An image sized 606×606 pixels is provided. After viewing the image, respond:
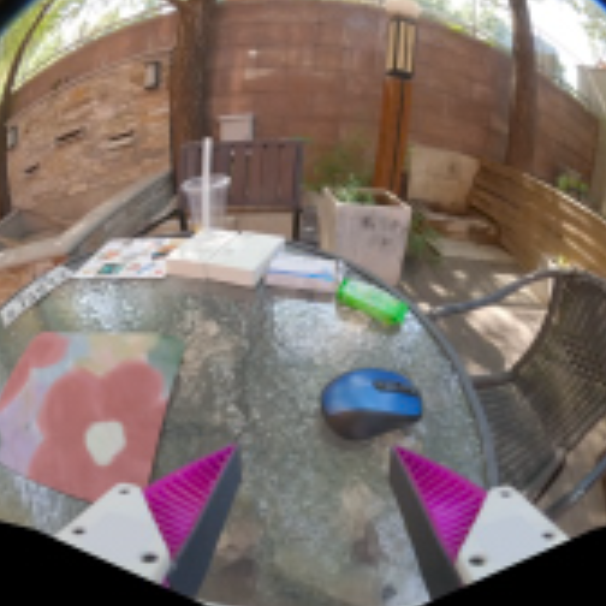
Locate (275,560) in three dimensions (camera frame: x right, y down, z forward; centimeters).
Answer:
(-2.0, 17.1, 15.8)

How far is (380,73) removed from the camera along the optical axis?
8.385 feet

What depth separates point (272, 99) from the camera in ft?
8.842

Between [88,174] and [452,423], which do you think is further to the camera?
[88,174]

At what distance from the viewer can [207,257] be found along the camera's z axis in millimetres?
445

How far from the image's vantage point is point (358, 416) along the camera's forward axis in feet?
0.790

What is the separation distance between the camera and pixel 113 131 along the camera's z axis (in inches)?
95.88

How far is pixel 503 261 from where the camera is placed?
2.408 meters

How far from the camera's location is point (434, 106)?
272.6 centimetres

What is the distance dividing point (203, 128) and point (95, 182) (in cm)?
132.7

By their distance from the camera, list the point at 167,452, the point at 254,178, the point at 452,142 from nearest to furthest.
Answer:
1. the point at 167,452
2. the point at 254,178
3. the point at 452,142

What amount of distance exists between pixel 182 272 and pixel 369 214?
1.328 meters

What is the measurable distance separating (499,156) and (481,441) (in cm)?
405.1

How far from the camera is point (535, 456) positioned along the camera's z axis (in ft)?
1.785

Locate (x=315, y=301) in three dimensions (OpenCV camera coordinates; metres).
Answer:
(0.016, -0.003, 0.409)

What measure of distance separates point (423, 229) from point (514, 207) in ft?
3.214

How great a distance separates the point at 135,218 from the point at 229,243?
209.2cm

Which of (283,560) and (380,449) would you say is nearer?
(283,560)

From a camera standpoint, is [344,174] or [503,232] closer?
[503,232]

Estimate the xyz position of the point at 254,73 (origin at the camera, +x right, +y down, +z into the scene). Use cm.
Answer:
(-50.7, -233.5, 251.5)

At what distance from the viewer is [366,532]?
177mm

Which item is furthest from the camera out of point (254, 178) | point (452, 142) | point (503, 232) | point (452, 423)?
point (452, 142)

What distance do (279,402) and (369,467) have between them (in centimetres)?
10.0
